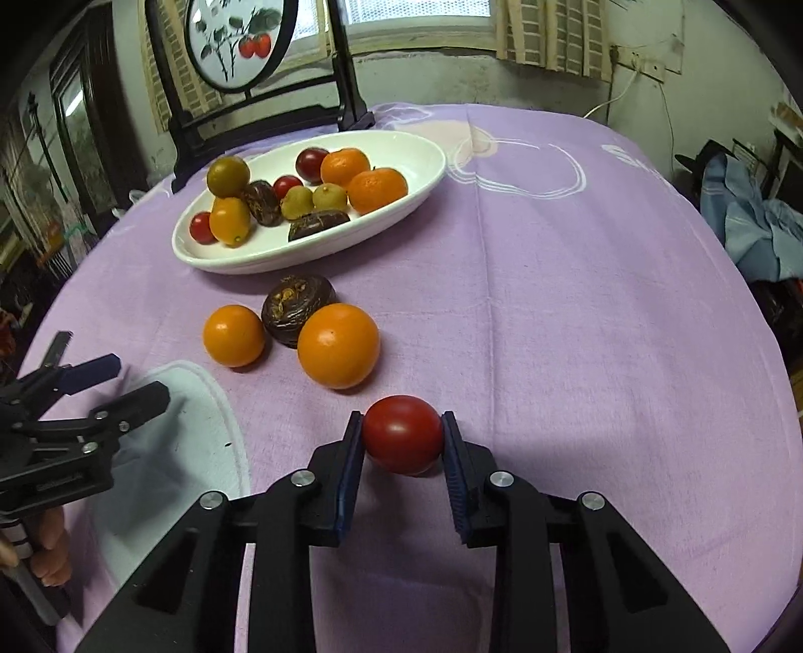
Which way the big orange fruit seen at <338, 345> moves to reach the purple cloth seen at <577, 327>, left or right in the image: right.
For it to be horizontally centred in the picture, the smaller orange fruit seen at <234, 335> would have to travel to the right.
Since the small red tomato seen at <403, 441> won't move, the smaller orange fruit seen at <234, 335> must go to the right in the image to meet it.
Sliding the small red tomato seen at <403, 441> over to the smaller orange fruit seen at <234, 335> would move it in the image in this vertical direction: up.
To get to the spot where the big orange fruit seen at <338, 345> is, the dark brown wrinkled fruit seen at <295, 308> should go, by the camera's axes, 2.8 centimeters to the right, 1.9 centimeters down and 2.5 centimeters back.
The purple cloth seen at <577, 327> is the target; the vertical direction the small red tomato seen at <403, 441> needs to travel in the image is up.
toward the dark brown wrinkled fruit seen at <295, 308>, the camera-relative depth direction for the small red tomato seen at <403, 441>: farther
